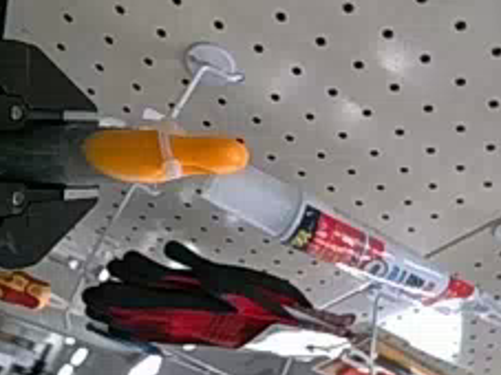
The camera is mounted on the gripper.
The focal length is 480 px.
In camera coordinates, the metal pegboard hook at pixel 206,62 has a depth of 31.9 cm.
